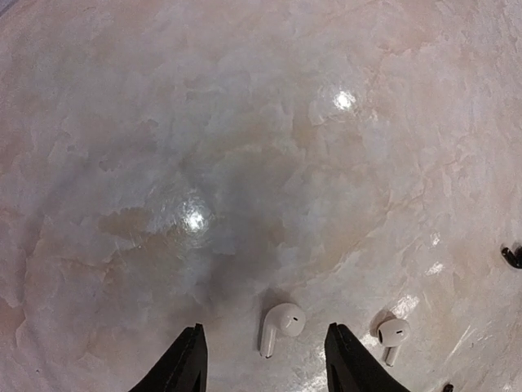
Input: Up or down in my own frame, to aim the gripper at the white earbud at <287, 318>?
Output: down
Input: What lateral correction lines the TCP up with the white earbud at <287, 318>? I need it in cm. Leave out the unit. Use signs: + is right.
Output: 1.1
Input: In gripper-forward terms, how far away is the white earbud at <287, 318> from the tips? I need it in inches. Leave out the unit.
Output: 1.2
